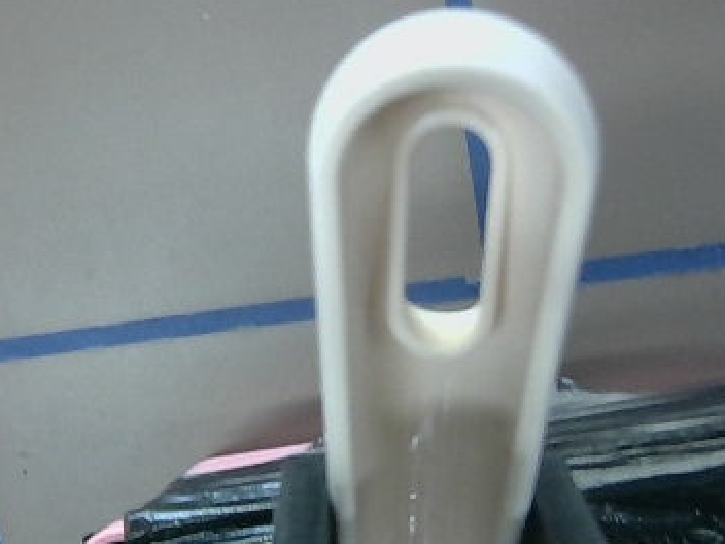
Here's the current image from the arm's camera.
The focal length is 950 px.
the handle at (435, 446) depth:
14.3cm
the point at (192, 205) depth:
38.3cm
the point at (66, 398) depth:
39.3cm
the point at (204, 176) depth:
38.2cm
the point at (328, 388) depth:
13.3cm
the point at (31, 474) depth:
39.7cm
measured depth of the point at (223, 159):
38.1cm
